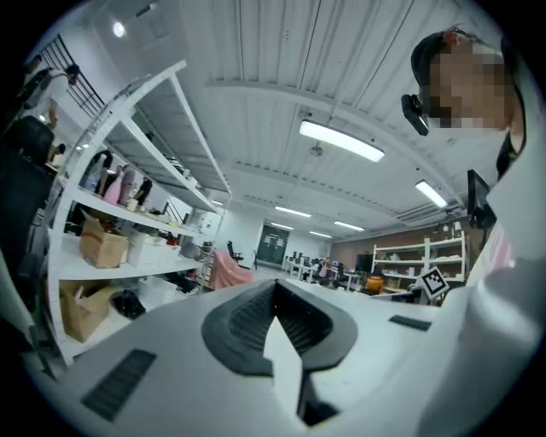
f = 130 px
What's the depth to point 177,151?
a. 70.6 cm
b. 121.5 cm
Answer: b. 121.5 cm
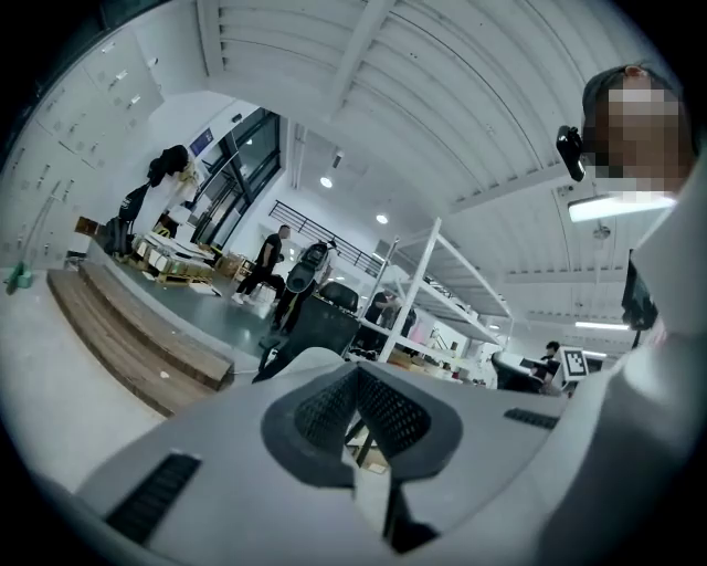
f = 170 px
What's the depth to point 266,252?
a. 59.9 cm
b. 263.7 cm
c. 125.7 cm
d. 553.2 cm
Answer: b. 263.7 cm
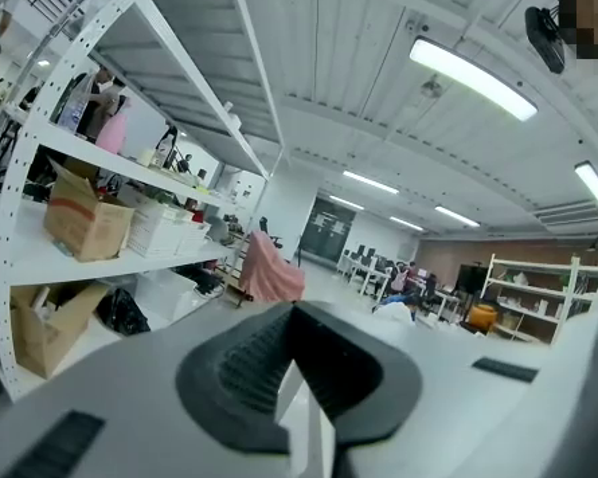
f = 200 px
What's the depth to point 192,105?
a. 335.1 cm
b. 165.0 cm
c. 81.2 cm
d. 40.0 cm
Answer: c. 81.2 cm
